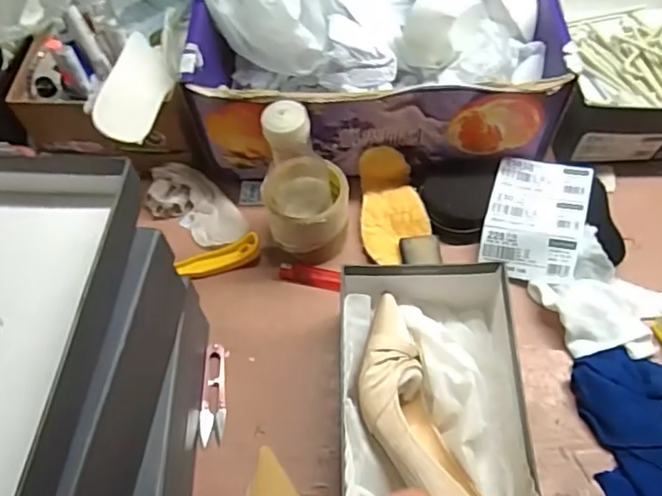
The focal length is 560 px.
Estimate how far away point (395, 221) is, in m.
0.623
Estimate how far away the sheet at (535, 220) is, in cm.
62.0
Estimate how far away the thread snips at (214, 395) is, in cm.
55.8
